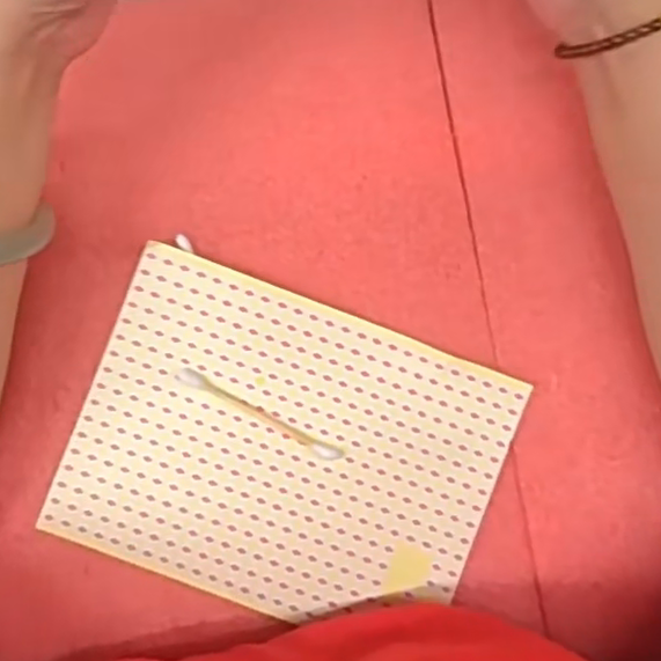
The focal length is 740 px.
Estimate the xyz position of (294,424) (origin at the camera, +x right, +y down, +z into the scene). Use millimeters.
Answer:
(-15, 37, 310)

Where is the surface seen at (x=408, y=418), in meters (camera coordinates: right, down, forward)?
(0.032, 0.035, 0.313)

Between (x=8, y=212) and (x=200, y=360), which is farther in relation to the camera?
(x=200, y=360)

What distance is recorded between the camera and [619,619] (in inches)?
12.54

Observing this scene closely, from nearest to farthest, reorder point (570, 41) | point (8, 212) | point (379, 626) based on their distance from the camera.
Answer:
point (8, 212) < point (570, 41) < point (379, 626)

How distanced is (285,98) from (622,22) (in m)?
0.14

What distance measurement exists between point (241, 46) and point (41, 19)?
10.8cm

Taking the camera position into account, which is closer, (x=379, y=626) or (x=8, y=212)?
(x=8, y=212)

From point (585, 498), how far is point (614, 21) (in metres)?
0.19

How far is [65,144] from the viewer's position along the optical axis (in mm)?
297

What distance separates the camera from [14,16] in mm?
202

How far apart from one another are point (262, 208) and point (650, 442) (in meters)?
0.19

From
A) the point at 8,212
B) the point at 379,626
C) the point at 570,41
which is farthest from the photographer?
the point at 379,626

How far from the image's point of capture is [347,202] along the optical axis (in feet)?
1.01

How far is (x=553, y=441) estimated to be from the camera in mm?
316

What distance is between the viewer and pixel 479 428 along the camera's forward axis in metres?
0.32

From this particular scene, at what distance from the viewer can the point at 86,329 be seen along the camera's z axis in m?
0.31

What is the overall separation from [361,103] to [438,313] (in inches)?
3.74

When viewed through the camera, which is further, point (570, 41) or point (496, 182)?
point (496, 182)

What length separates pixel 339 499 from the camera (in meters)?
0.32

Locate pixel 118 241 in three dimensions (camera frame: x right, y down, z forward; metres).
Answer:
(-0.089, -0.039, 0.306)

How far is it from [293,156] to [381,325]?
0.264ft

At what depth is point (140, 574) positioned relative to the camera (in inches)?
12.45
